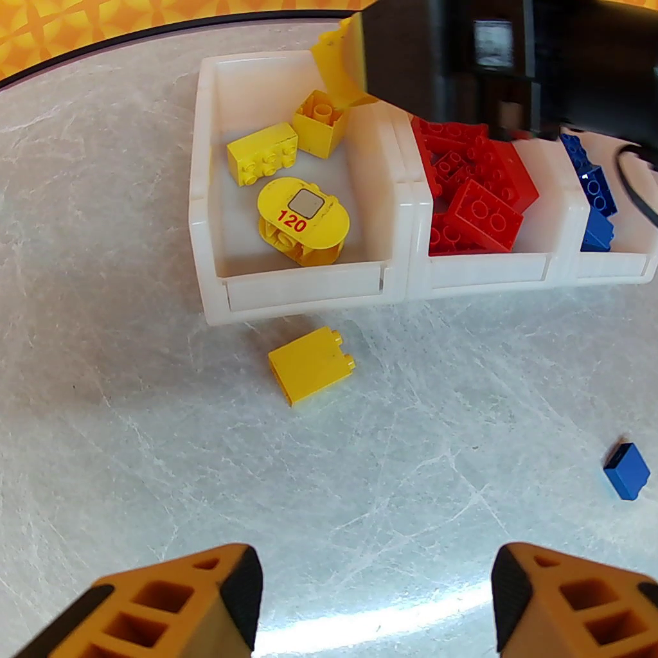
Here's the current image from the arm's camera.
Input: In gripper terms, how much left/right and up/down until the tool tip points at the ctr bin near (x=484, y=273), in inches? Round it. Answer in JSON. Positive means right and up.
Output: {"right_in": 4, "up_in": 0}
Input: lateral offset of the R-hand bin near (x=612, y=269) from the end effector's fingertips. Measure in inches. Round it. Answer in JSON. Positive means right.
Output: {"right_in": 8}
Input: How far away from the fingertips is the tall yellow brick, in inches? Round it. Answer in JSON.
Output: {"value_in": 6}
